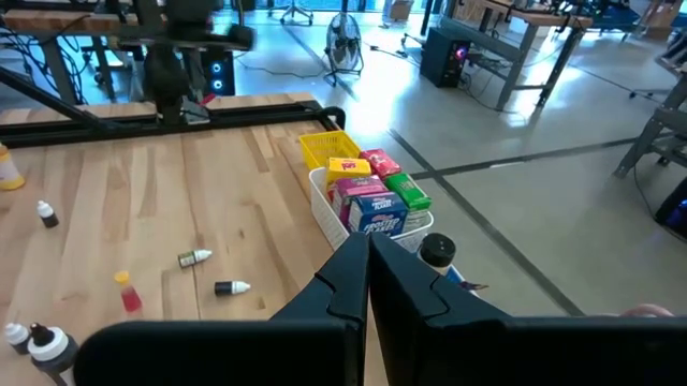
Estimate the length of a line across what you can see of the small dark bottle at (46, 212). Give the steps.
Physical size ≈ 4.4 cm
Opposite edges: (40, 200), (53, 226)
Size in pixels = √((53 - 40)² + (226 - 200)²) = 29 px
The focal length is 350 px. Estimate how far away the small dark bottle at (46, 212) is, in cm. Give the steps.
Depth = focal length · physical size / size in pixels = 350 · 4.4 / 29 = 53.1 cm
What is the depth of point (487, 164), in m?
2.486
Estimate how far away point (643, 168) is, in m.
2.675
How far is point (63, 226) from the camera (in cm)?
55.7
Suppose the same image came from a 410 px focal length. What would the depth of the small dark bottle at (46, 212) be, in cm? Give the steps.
Depth = focal length · physical size / size in pixels = 410 · 4.4 / 29 = 62.2 cm
